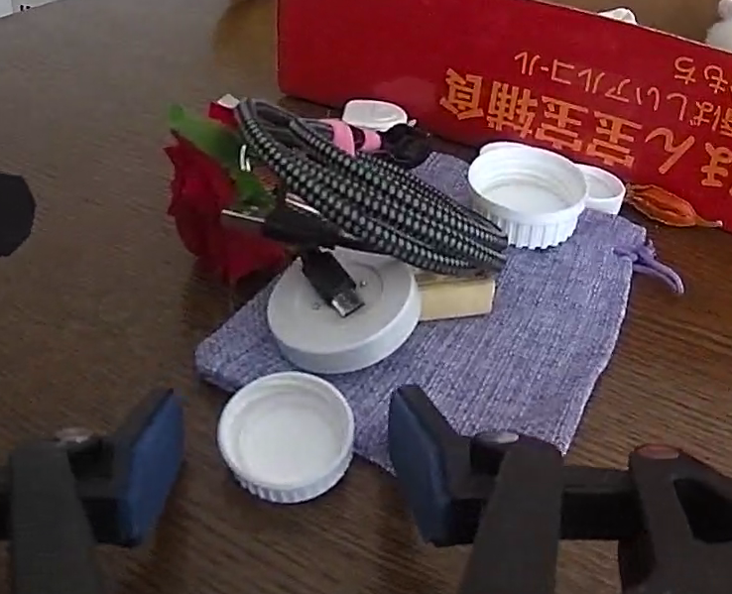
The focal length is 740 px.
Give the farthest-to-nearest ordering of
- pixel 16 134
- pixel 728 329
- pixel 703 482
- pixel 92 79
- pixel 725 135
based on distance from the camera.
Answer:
1. pixel 92 79
2. pixel 16 134
3. pixel 725 135
4. pixel 728 329
5. pixel 703 482

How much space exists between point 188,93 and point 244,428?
23.7 centimetres

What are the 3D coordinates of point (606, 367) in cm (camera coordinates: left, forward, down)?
(-6.9, 20.5, 2.1)

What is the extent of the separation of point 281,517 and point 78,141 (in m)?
0.211

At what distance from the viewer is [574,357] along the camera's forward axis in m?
0.200

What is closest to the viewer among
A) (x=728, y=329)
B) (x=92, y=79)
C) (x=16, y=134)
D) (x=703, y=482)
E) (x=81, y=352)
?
(x=703, y=482)

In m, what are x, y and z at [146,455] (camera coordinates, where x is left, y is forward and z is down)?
(0.033, 0.107, 0.025)

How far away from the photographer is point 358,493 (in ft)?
0.533

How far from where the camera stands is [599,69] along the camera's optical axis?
0.865ft

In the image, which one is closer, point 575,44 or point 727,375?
point 727,375

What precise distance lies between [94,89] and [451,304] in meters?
0.238

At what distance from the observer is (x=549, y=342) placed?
0.204 metres

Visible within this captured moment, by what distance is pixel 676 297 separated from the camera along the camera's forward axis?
234mm

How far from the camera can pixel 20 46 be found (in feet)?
1.333

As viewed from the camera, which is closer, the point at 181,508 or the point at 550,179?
the point at 181,508

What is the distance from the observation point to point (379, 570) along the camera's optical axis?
147 millimetres

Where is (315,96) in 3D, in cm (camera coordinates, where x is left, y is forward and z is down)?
(2.3, 33.6, -9.3)

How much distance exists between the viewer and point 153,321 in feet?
0.674

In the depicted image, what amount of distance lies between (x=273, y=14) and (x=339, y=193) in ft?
1.133

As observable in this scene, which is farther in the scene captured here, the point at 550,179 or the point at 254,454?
the point at 550,179

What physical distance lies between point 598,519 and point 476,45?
0.755 ft

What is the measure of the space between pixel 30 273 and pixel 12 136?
0.116m

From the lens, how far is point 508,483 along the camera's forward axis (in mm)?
87
